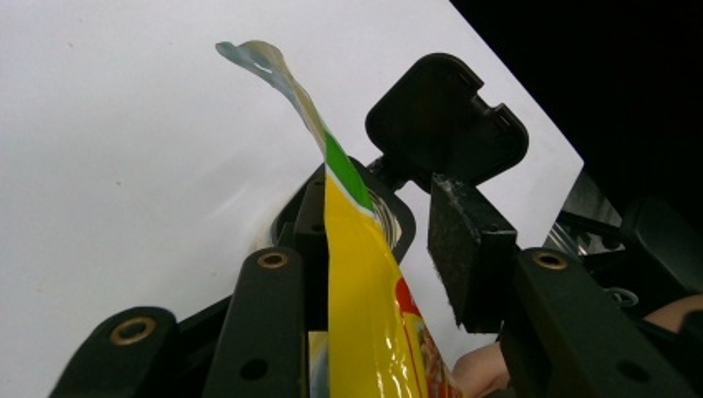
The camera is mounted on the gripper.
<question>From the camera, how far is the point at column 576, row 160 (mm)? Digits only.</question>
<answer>458</answer>
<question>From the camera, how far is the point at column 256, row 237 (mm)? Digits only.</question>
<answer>266</answer>
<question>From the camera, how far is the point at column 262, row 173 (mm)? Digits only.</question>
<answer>281</answer>
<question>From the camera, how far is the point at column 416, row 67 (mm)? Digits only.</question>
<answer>177</answer>
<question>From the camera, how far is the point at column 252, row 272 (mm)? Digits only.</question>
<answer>69</answer>
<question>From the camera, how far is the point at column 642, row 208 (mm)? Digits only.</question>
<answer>370</answer>
